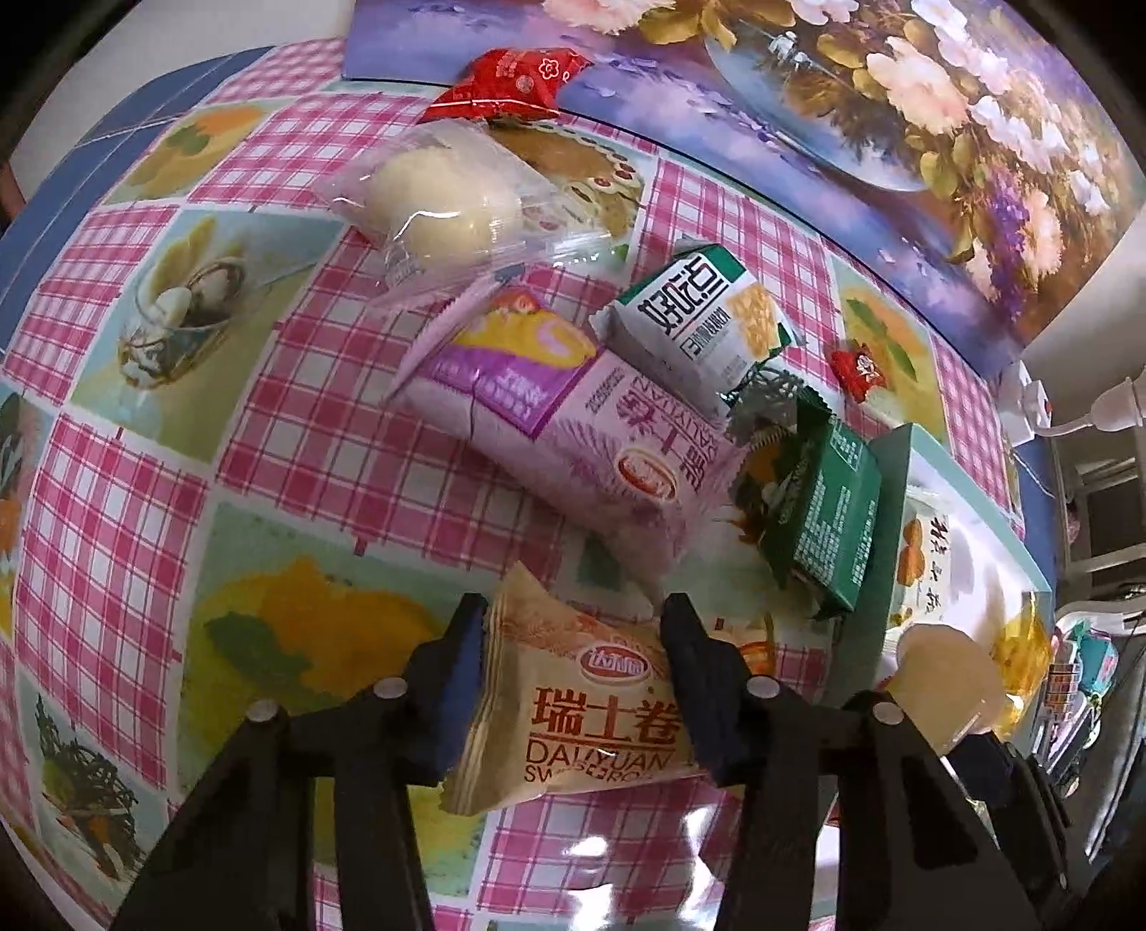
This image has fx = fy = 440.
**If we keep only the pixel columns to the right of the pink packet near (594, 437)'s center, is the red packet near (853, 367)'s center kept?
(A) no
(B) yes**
(B) yes

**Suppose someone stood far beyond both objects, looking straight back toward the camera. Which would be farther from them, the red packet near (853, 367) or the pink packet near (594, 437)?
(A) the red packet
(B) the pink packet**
(B) the pink packet

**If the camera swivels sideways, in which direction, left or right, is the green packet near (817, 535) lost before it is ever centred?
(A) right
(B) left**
(B) left

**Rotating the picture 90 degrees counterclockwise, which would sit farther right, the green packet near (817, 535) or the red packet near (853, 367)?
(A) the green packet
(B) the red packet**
(A) the green packet

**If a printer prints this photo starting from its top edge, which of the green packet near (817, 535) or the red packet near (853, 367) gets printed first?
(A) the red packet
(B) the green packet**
(A) the red packet

